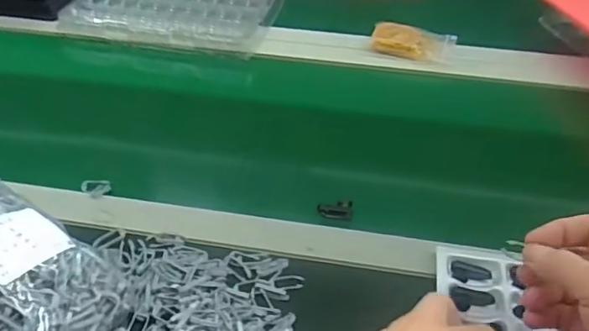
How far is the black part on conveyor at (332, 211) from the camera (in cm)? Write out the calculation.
Opposite edges: (316, 210), (353, 210)
Physical span ≈ 3.7 cm
Span in the image = 353 − 316 = 37 px
Focal length ≈ 540 px
Depth = focal length × physical span / span in the image = 540 × 3.7 / 37 = 54.0 cm
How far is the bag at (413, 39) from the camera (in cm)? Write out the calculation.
Opposite edges: (373, 30), (453, 47)
Physical span ≈ 11.8 cm
Span in the image = √((453 − 373)² + (47 − 30)²) = 82 px
Depth = focal length × physical span / span in the image = 540 × 11.8 / 82 = 77.7 cm
